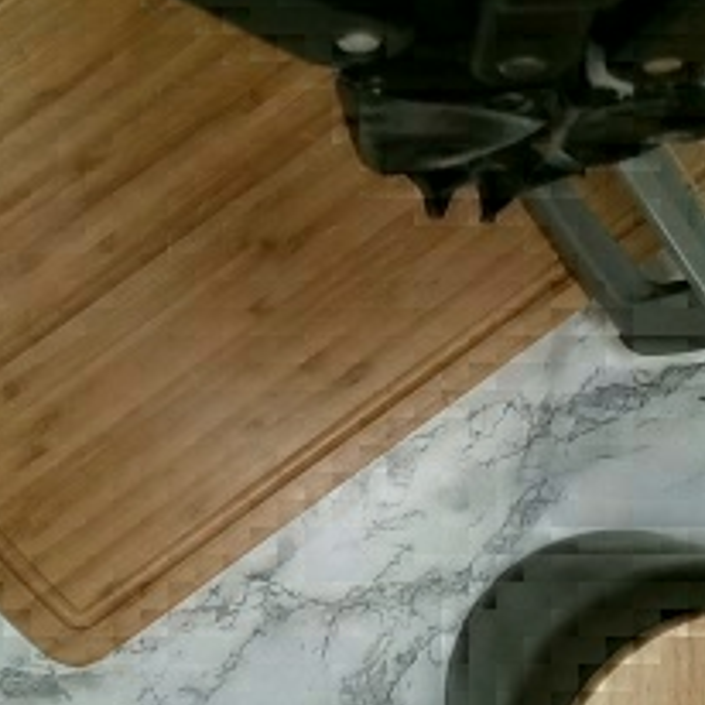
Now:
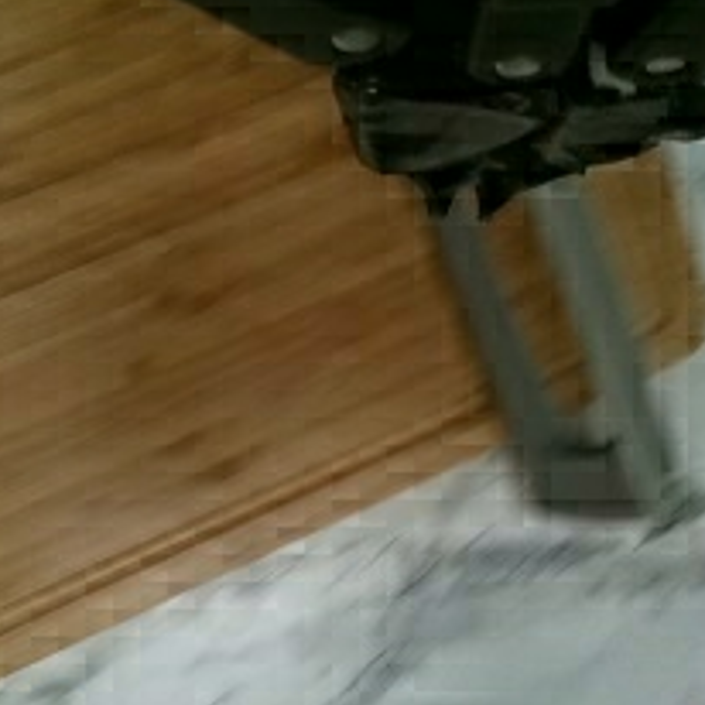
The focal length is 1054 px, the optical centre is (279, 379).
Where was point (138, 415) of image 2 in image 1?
[267, 347]
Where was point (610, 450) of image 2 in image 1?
[685, 287]
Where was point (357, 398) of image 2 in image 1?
[451, 292]
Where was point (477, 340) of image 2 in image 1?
[547, 217]
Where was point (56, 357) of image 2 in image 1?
[188, 313]
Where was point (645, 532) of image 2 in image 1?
out of view
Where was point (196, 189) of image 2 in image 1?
[272, 140]
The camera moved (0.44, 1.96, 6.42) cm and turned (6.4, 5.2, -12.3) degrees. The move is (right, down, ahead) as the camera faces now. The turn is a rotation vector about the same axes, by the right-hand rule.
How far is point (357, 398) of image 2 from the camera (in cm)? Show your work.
In image 1: (451, 292)
Lens distortion: small
Corrected for the turn = (451, 292) rotated by (-6.4, -5.2, 12.3) degrees = (356, 437)
Parallax in y = 437 − 398 = 39 px
Pixels from centre = 437 − 379 = 58 px
Depth = (focal length × move down − pixels from centre × move ahead) ÷ parallax = (1054 × 1.96 − 58 × 6.42) ÷ 39 = (2065.84 − 372.36) ÷ 39 = 1693.48 ÷ 39 = 43.4 cm
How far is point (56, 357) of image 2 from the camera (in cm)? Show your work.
In image 1: (188, 313)
Lens distortion: small
Corrected for the turn = (188, 313) rotated by (-6.4, -5.2, 12.3) degrees = (95, 402)
Parallax in y = 402 − 357 = 45 px
Pixels from centre = 402 − 379 = 23 px
Depth = (focal length × move down − pixels from centre × move ahead) ÷ parallax = (1054 × 1.96 − 23 × 6.42) ÷ 45 = (2065.84 − 147.66) ÷ 45 = 1918.18 ÷ 45 = 42.6 cm
